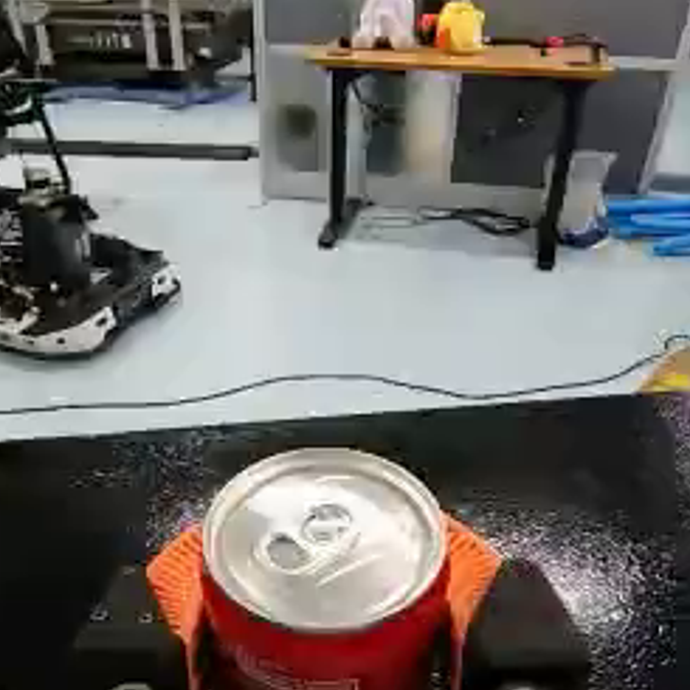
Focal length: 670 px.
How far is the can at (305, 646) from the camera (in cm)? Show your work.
Real span ≈ 4.8 cm
Endpoints: (218, 646), (432, 646)
Apparent span = 432 − 218 = 214 px
Depth = focal length × real span ÷ apparent span = 670 × 4.8 ÷ 214 = 15.0 cm
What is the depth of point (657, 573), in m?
0.321
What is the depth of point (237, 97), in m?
4.913
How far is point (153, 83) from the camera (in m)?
4.982
